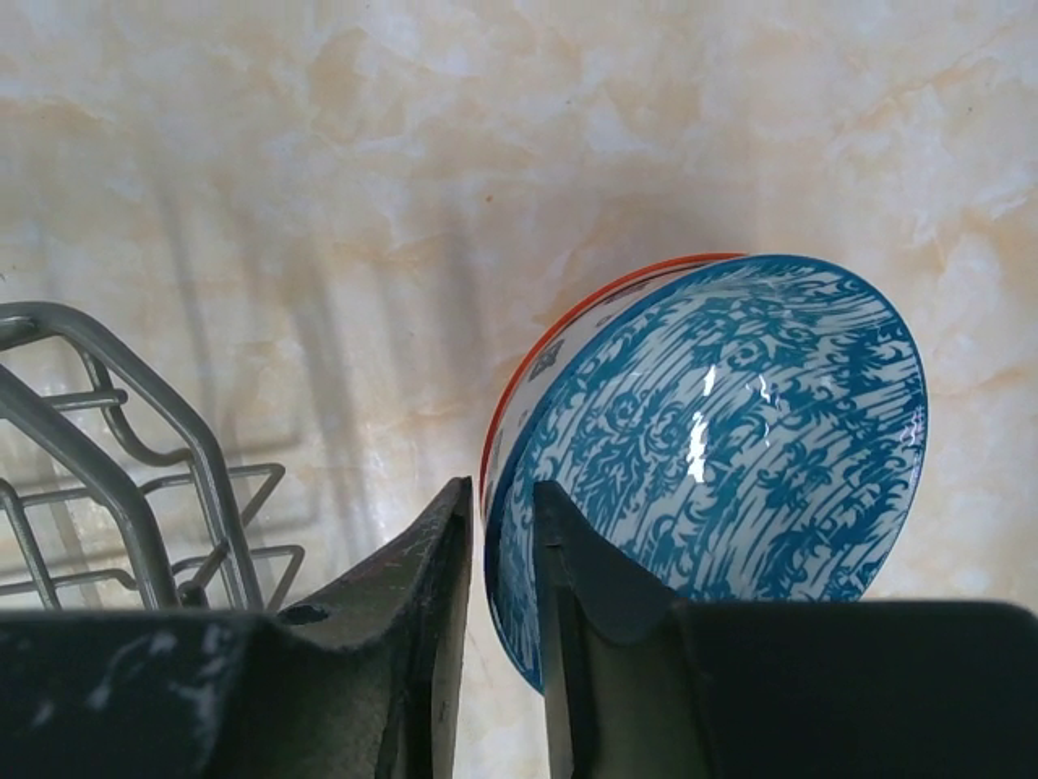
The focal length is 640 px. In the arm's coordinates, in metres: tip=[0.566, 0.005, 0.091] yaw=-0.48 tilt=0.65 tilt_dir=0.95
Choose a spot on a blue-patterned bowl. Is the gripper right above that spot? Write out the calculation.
Blue-patterned bowl: at (733, 430)
Going straight down, the gripper lands at: (503, 481)
Error right in the image ≈ 0.072 m
Error up in the image ≈ 0.001 m
Image right, in the arm's axes = (cos(yaw), sin(yaw)) = (cos(-0.48), sin(-0.48)) = (0.887, -0.462)
Image up, in the arm's axes = (-sin(yaw), cos(yaw)) = (0.462, 0.887)
Move = error right × image right + error up × image up = 0.072 × (0.887, -0.462) + 0.001 × (0.462, 0.887) = (0.064, -0.032) m
Target = tip + move = (0.566, 0.005) + (0.064, -0.032) = (0.630, -0.027) m
Length of the move = √(0.064² + (-0.032)²) = 0.072 m
Lined up (within 0.02 m)? 0.072 ≥ 0.02, so no
